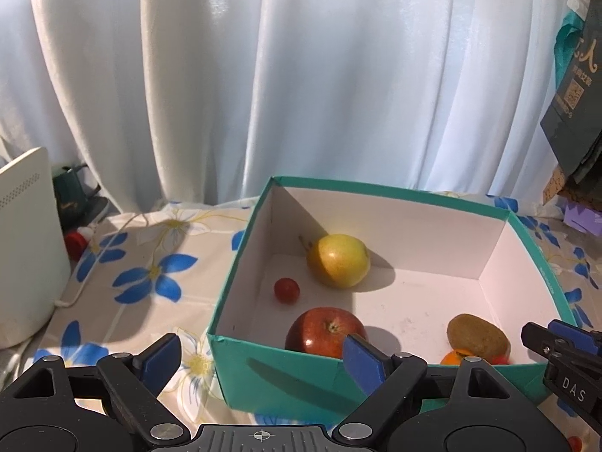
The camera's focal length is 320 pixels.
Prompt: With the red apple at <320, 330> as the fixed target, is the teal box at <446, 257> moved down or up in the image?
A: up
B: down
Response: B

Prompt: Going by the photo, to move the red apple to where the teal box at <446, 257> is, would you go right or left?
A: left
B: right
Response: B

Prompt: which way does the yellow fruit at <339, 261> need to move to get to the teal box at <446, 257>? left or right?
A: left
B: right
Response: B

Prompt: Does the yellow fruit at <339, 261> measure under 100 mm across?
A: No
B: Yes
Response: B

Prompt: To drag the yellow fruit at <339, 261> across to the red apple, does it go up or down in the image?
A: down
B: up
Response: A

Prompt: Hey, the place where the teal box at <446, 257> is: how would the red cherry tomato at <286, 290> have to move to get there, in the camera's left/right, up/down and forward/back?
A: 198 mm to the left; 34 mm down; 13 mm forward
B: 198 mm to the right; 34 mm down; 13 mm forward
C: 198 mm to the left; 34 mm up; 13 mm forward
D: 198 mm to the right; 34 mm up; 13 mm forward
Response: D

